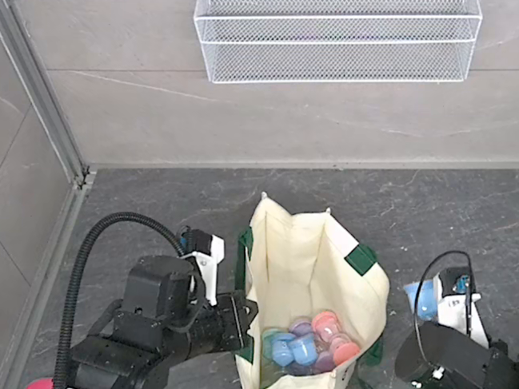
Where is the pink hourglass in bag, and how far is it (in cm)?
(327, 326), 91.5 cm
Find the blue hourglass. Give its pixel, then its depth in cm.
(305, 349), 86.4 cm
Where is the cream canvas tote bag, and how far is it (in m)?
(302, 263), 0.962 m
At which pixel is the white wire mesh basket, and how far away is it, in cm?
(421, 34), 90.3 cm
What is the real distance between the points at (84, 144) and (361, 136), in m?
0.580
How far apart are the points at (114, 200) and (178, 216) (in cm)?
14.0
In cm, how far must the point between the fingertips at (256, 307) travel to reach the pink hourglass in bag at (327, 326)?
17.4
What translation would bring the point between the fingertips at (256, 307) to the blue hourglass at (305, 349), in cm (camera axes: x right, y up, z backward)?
6.2, -7.6, -8.6
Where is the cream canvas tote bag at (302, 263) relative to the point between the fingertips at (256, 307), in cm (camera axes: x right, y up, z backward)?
5.3, 4.4, -18.4
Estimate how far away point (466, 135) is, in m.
1.221
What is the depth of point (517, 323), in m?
1.000
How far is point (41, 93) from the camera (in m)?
1.087
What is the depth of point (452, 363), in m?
0.481
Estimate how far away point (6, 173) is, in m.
1.013
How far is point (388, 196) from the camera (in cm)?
118.4
